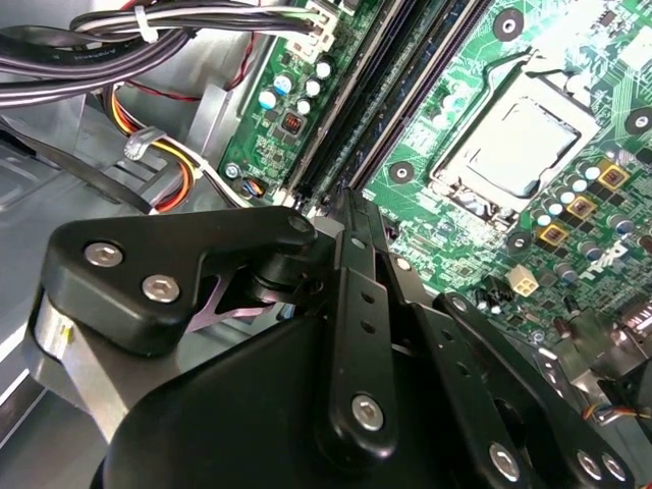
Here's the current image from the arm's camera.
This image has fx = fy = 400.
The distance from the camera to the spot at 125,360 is 2.7in.
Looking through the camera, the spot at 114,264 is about 2.9in away.
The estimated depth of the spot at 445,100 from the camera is 7.0in.
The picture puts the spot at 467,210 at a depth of 8.1in.
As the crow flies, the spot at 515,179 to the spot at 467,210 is 1.1in.
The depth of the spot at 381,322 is 3.4in.
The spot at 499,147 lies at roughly 7.2in from the camera.
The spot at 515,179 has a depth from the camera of 7.5in.
